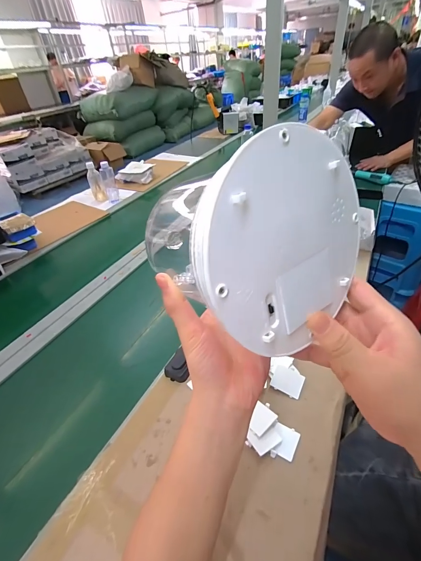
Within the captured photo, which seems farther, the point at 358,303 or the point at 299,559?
the point at 299,559

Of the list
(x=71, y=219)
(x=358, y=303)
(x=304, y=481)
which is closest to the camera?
(x=358, y=303)

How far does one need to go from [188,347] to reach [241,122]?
2.544 m

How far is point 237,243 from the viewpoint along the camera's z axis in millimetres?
158

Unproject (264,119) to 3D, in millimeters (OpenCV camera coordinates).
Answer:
(346, -1025, 1734)

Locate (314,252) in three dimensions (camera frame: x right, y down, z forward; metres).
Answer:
(0.076, -0.021, 0.199)

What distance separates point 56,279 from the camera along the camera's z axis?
1088 millimetres

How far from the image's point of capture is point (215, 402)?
0.237m

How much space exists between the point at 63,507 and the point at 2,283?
772mm

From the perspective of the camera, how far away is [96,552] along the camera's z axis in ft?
1.170

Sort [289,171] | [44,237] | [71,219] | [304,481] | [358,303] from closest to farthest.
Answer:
[289,171], [358,303], [304,481], [44,237], [71,219]

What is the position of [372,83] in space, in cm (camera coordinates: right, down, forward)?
(68.9, -83.9, 116.0)

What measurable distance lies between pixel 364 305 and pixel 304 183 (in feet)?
0.389

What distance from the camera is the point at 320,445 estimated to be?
0.441 meters

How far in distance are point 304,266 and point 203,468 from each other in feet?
0.644

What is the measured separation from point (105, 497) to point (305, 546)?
0.284 metres

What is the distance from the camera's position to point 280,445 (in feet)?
1.444

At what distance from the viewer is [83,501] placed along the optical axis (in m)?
0.405

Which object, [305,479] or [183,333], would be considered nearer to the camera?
[183,333]

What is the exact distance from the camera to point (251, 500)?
39.2 centimetres

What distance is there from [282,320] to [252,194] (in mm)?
89

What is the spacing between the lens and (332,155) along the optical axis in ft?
0.643

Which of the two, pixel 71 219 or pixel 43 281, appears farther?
pixel 71 219
